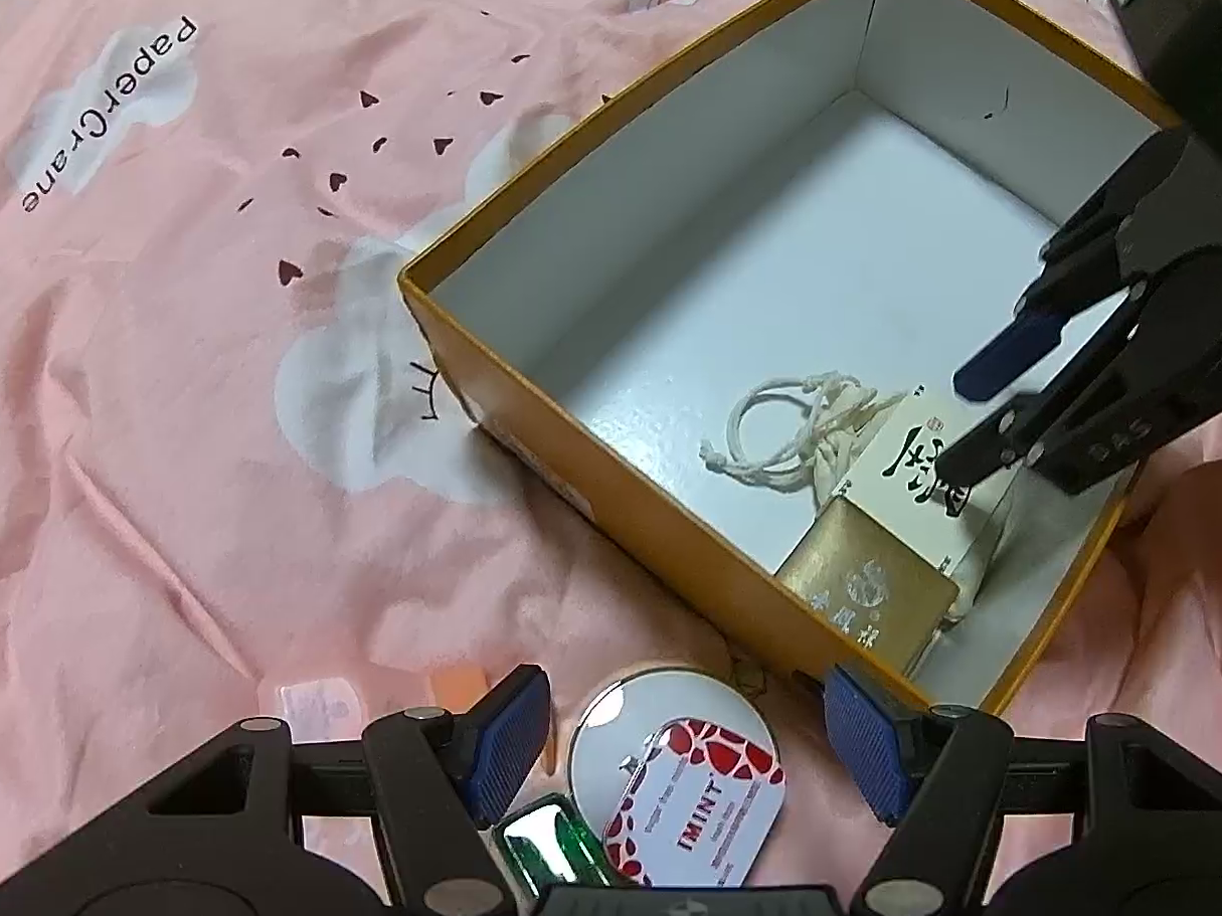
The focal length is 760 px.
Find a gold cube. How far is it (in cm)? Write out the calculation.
Location: (870, 595)
Edge pixels: (804, 536), (932, 635)
Size in pixels = √((932 - 804)² + (635 - 536)²) = 162 px
Real size ≈ 5.8 cm
Distance = focal length × real size / size in pixels = 760 × 5.8 / 162 = 27.2 cm
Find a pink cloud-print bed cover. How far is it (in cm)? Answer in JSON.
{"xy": [181, 334], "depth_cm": 25.5}
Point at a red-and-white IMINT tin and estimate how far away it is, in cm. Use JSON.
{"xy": [699, 801], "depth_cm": 22.5}
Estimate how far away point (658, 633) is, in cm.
28.0
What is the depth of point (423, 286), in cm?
22.0
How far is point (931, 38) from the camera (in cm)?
31.9
